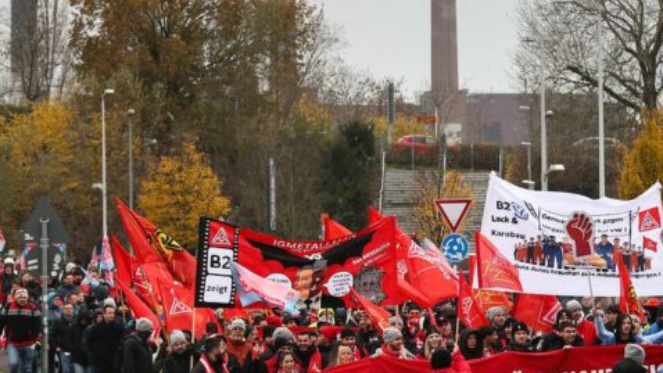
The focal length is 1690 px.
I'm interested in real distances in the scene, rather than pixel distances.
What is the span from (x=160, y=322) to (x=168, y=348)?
16.1 feet

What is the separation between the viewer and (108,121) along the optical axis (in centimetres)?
6676

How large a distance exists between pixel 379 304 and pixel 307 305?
4.64 feet

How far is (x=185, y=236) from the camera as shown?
203 ft

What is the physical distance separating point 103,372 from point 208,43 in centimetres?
4512

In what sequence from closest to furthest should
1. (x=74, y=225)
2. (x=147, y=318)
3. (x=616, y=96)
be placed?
(x=147, y=318) < (x=616, y=96) < (x=74, y=225)

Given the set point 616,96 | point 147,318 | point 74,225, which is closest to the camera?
point 147,318

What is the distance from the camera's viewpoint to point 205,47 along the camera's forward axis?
68.6 m

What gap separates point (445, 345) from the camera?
1982 centimetres

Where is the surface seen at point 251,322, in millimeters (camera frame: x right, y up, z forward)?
(-1070, -1822, 22760)

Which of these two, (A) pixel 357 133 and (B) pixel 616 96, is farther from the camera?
(A) pixel 357 133

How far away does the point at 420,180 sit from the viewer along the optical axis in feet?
218

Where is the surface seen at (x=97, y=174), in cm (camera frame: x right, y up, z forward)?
(-932, 50, 6750)

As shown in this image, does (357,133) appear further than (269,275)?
Yes

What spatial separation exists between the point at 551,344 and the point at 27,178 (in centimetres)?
4719

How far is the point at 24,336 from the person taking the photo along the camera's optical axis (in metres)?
25.1

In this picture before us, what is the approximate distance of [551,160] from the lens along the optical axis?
6982 centimetres

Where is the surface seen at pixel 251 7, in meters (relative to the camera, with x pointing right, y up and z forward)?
(-3.25, 7.29, 68.76)

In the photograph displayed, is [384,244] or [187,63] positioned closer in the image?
[384,244]

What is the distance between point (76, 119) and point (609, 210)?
4589cm

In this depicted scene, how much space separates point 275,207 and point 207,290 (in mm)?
39708

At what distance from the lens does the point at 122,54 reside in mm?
67438

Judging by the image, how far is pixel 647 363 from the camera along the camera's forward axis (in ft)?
63.4
